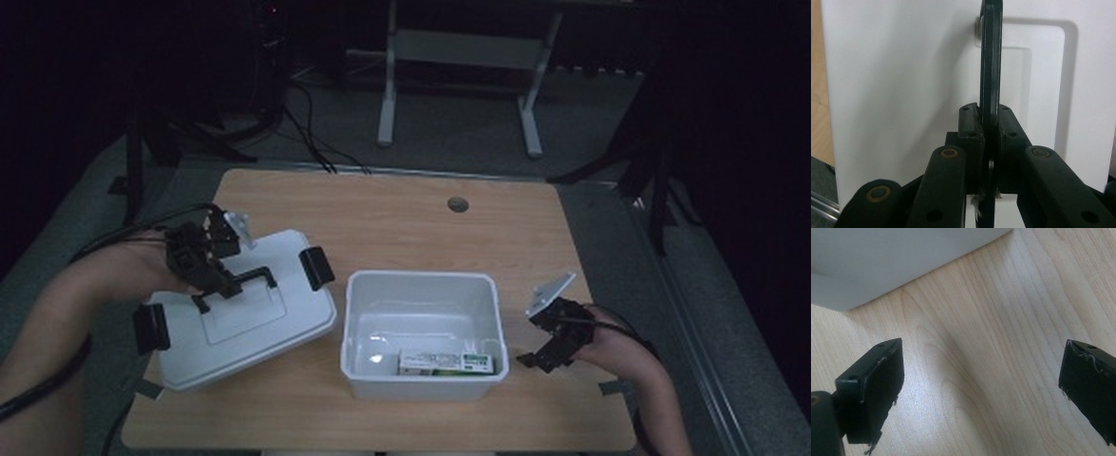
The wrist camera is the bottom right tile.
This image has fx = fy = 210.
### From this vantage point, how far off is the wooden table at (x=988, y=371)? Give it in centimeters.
15 cm.

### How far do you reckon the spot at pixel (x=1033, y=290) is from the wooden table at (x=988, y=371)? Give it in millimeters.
71 mm.

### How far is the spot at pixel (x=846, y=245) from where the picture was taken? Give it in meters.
0.09 m.

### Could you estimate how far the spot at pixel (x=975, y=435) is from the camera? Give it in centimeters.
15 cm.

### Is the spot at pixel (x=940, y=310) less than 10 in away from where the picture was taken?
Yes.

